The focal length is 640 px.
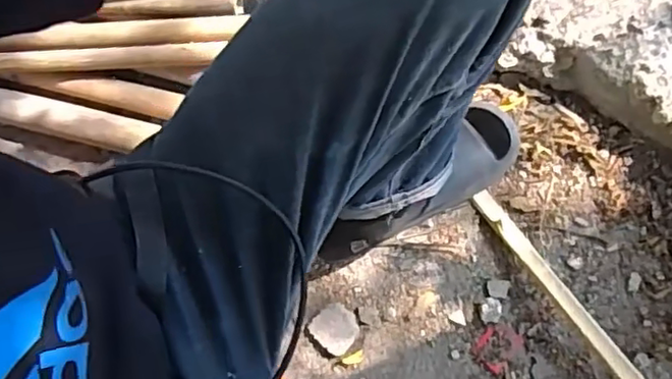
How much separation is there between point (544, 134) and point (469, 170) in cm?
11.8

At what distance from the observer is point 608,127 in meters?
0.821

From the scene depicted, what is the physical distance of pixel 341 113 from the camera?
16.67 inches

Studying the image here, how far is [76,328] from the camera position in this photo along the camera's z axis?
34.5 centimetres

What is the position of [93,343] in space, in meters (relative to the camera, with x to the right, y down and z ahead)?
(-0.181, 0.115, 0.477)

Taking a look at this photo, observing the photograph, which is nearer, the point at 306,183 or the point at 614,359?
the point at 306,183

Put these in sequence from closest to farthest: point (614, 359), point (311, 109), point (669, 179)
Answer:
point (311, 109) < point (614, 359) < point (669, 179)

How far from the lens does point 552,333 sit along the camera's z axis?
0.803 metres

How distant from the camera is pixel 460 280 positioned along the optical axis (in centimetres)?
82.8

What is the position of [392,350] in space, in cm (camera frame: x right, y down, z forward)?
(7.4, 21.1, 83.4)

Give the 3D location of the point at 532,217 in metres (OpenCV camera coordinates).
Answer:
(0.254, 0.036, 0.830)

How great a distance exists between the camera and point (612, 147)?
0.817 m

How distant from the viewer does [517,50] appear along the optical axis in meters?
0.829

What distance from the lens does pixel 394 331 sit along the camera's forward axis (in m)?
0.835

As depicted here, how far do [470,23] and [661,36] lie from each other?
1.593ft

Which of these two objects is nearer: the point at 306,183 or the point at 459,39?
the point at 459,39

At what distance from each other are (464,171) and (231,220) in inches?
16.24

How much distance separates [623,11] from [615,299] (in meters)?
0.356

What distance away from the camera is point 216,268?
497 mm

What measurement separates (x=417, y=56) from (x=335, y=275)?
1.645ft

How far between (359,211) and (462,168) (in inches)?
7.11

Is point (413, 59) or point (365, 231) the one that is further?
point (365, 231)

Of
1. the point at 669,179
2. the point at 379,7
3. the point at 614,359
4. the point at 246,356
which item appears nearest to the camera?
the point at 379,7
